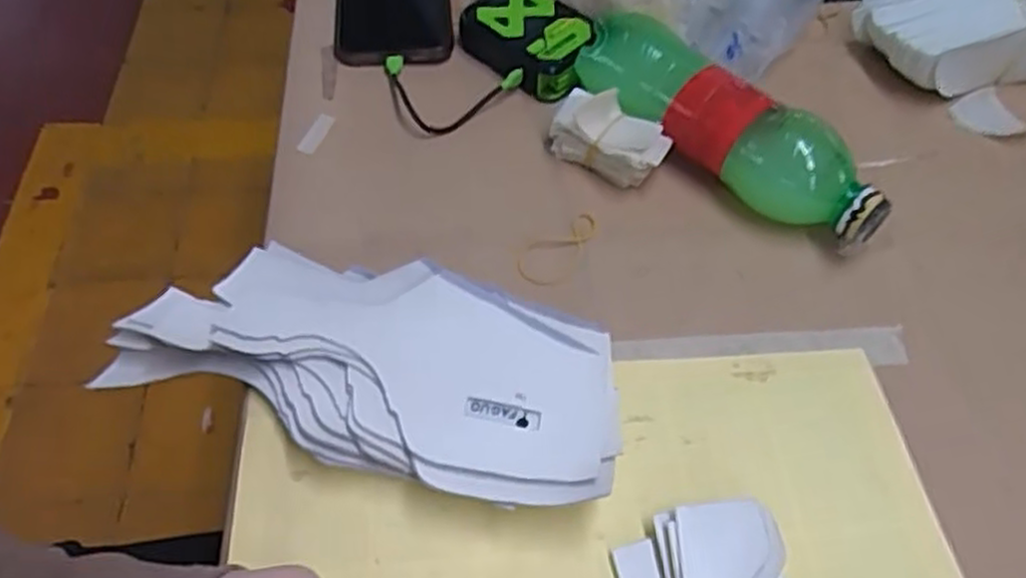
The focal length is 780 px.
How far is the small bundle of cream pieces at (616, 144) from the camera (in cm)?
47.1
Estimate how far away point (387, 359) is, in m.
0.362
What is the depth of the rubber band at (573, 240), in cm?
44.2
